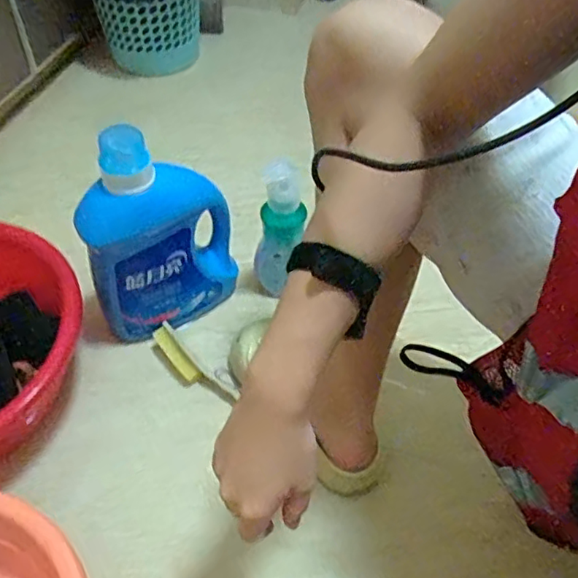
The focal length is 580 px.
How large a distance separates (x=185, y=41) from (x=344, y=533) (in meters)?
0.986

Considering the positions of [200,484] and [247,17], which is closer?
[200,484]

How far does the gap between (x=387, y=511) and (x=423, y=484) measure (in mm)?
52

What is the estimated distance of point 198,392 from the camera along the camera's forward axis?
2.476 ft

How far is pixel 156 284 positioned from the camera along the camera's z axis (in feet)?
2.432

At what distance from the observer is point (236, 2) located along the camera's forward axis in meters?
1.327

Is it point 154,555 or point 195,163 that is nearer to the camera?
point 154,555

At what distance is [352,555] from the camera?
2.143ft

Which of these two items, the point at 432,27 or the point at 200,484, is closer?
the point at 432,27

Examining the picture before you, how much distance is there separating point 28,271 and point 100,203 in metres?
0.171

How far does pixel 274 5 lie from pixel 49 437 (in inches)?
45.42

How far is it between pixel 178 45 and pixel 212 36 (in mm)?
161

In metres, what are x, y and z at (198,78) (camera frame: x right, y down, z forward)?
(-0.208, -0.486, 1.339)

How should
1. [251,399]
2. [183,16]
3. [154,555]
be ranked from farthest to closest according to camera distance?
1. [183,16]
2. [154,555]
3. [251,399]

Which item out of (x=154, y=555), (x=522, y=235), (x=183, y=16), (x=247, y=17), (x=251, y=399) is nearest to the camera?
(x=251, y=399)

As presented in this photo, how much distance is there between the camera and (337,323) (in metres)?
0.396

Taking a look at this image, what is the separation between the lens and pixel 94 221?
67.9cm

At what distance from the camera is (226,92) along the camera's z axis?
1444 mm

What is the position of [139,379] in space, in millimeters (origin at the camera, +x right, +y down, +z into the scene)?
(-198, 119, 768)

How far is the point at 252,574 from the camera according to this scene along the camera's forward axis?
644mm

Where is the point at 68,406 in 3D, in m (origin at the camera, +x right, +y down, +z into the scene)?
(-0.281, 0.149, 0.740)

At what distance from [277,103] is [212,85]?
16.6 cm

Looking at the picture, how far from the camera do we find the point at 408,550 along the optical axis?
0.653m
